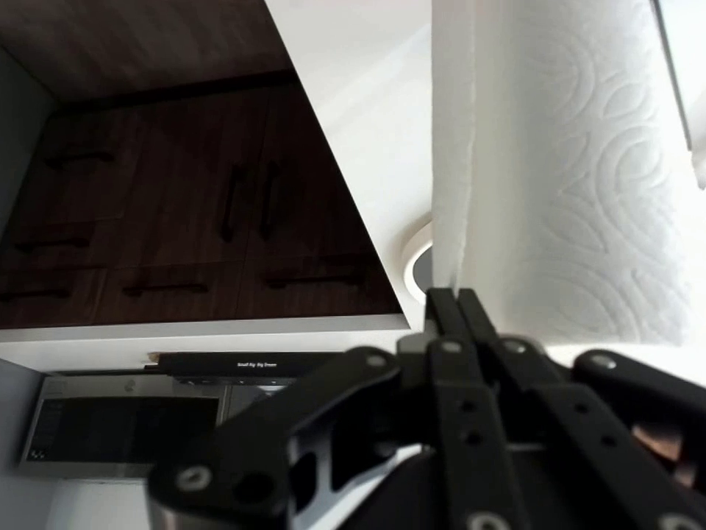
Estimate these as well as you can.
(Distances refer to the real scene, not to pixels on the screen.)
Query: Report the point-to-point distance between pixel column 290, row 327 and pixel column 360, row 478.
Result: 115cm
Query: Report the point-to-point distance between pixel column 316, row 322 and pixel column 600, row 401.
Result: 116cm
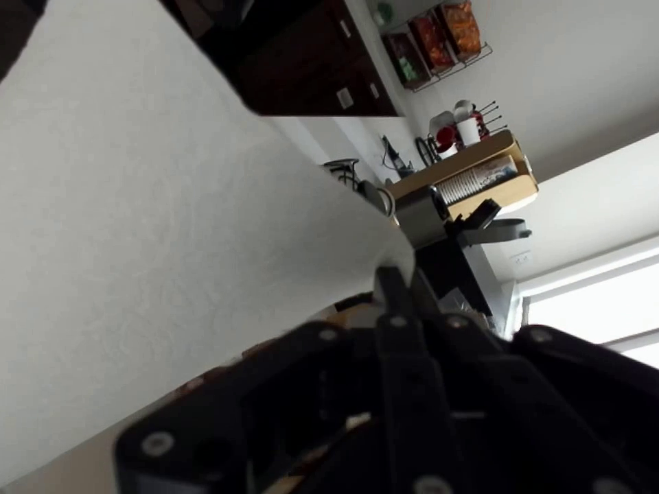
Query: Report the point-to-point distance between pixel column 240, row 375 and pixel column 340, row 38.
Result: 312cm
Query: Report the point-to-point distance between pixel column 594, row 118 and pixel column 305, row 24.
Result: 186cm
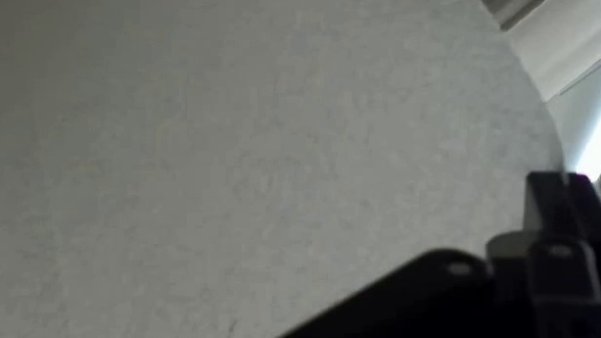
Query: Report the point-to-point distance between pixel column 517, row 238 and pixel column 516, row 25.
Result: 25cm
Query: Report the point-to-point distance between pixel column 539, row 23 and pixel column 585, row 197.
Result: 25cm
